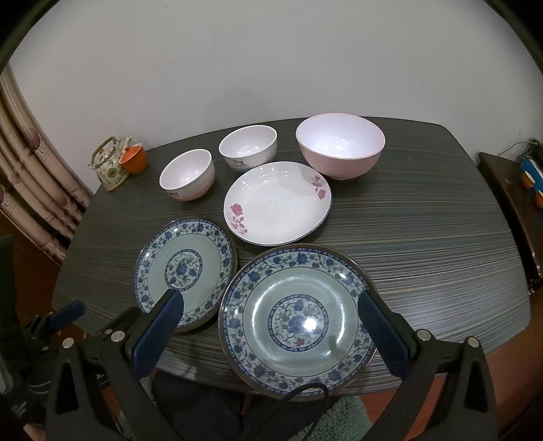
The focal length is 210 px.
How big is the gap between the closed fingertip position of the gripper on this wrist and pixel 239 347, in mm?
137

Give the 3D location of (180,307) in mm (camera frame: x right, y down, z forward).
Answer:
(-47, 41, 96)

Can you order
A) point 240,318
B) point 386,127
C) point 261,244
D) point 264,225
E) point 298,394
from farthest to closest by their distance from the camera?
point 386,127 > point 264,225 > point 261,244 > point 240,318 > point 298,394

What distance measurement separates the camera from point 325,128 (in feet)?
1.121

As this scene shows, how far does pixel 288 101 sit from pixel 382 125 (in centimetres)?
24.2

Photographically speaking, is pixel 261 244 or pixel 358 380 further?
pixel 261 244

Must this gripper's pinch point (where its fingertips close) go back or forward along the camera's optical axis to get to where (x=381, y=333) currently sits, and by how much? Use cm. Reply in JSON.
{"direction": "back", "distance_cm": 5.4}

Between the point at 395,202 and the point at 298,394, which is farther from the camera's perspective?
the point at 395,202

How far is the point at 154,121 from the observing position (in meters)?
0.492

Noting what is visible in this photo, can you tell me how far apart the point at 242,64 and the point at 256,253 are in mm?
423

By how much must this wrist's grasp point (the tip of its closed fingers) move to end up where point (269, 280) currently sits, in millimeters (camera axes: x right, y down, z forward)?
(-4, 28, 130)

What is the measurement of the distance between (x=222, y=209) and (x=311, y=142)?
19.4 centimetres

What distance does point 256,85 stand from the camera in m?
0.416

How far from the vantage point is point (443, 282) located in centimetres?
21.1

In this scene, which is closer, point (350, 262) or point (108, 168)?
point (350, 262)

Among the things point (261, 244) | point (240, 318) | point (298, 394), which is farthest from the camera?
point (261, 244)

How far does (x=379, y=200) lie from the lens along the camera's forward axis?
30.3cm

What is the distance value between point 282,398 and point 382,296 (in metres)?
0.168

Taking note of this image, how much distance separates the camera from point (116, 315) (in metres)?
0.272

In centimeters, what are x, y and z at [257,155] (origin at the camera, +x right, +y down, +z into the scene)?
(-2.4, -12.2, 33.2)

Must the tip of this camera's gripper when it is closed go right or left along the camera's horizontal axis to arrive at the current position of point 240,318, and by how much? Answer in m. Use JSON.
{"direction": "left", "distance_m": 0.039}

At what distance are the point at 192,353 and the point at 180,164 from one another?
0.340 m

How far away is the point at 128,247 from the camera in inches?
13.80

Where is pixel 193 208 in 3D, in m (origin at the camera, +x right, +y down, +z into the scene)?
(-0.145, -0.039, 0.372)

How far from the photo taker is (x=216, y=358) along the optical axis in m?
0.220

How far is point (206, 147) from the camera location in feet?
1.583

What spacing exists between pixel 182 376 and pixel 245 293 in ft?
0.490
